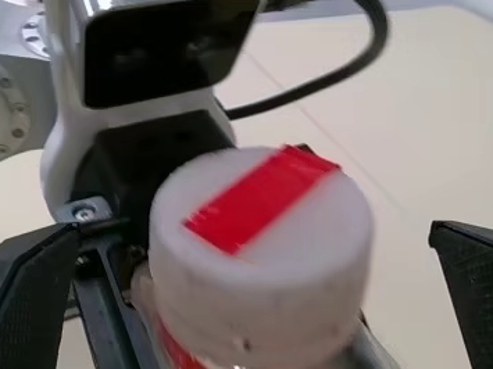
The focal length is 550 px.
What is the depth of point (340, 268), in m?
0.08
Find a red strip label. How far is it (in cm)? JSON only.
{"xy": [238, 215], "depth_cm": 8.8}
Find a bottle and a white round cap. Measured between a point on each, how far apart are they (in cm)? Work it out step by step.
Bottle: pixel (246, 293), depth ~ 7.9 cm
White round cap: pixel (271, 307), depth ~ 8.0 cm
Gap in the image plane ~ 0.4 cm
Depth gap = 8.0 - 7.9 = 0.1 cm
Straight-line distance = sqrt(gap in the image plane**2 + depth gap**2) = sqrt(0.4**2 + 0.1**2) = 0.4 cm
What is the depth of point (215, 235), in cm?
8.5
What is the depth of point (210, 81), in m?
0.14
